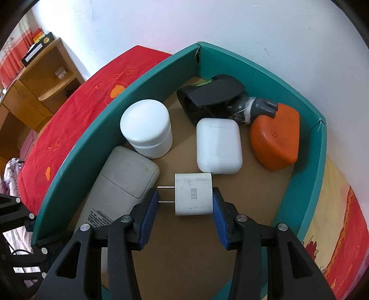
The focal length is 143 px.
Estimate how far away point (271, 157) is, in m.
0.11
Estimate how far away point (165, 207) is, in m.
0.12
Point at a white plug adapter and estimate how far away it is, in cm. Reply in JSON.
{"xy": [194, 194], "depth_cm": 10.7}
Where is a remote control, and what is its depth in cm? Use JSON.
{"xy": [122, 182], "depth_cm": 11.5}
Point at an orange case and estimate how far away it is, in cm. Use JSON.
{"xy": [275, 141], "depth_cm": 10.4}
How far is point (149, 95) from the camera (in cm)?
12.9
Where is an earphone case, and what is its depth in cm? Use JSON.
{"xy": [218, 148], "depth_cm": 12.1}
